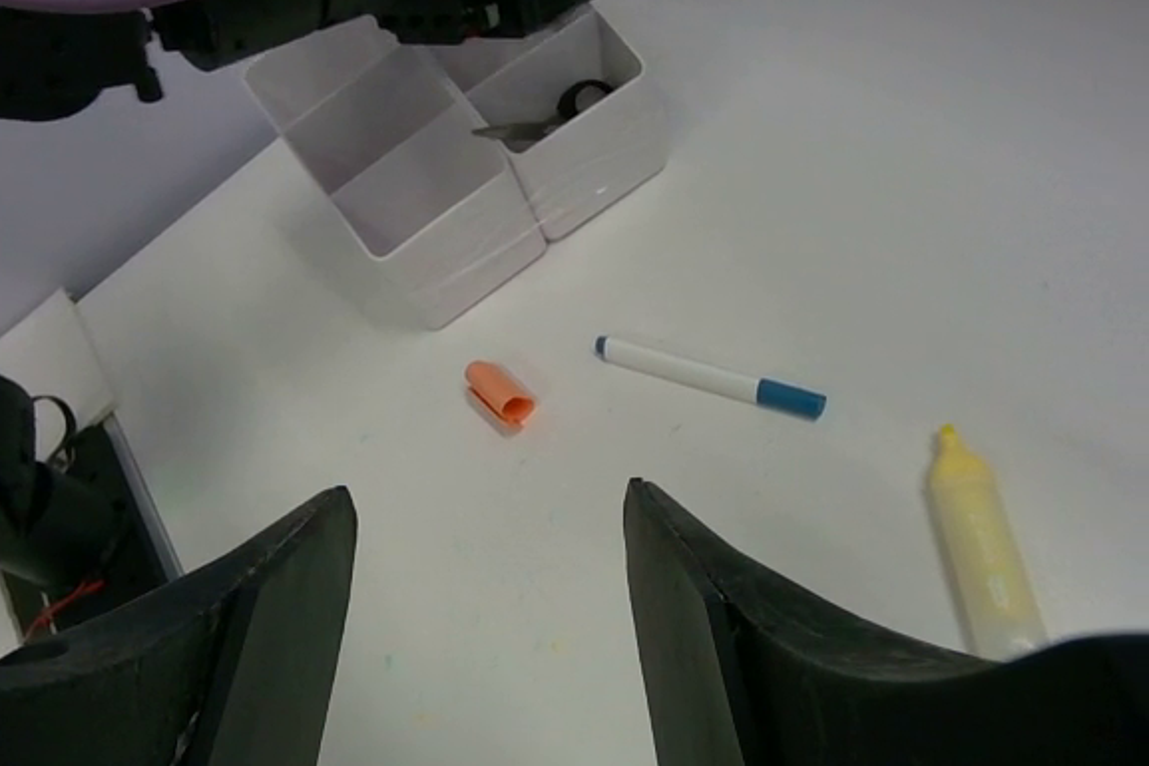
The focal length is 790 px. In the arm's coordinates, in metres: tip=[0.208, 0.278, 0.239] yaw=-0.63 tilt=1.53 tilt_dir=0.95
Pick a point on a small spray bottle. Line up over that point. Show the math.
Small spray bottle: pixel (1000, 605)
Going straight down, the gripper lands at: (697, 760)
Gap right in the picture ≈ 0.122 m
Gap up in the picture ≈ 0.041 m
Picture right, in the arm's axes = (cos(yaw), sin(yaw)) = (cos(-0.63), sin(-0.63)) = (0.808, -0.589)
Picture up, in the arm's axes = (-sin(yaw), cos(yaw)) = (0.589, 0.808)
Move = gap right × picture right + gap up × picture up = 0.122 × (0.808, -0.589) + 0.041 × (0.589, 0.808) = (0.123, -0.039) m
Target = tip + move = (0.208, 0.278) + (0.123, -0.039) = (0.331, 0.239) m
Distance to move = √(0.123² + (-0.039)²) = 0.129 m
Lined up before the move (within 0.02 m)? 0.129 ≥ 0.02, so no
